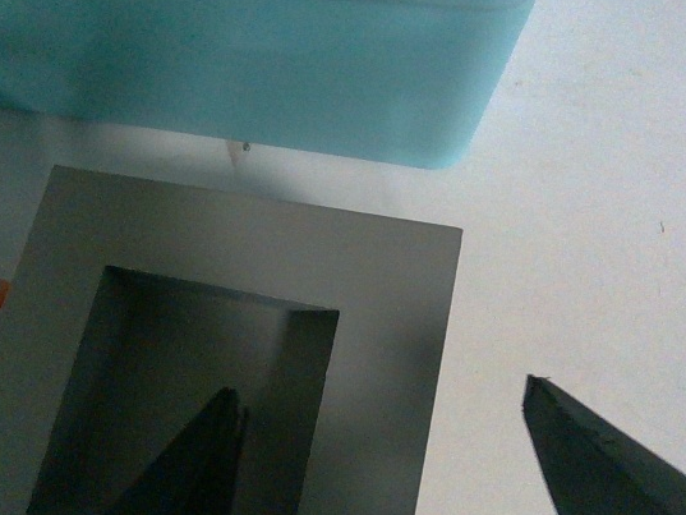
How far does the spot at pixel (3, 472) sit from the blue box @ (230, 58), in inches?
around 4.4in
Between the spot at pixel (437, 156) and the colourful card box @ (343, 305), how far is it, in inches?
colourful card box not found
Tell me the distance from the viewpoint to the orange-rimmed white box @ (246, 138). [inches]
not found
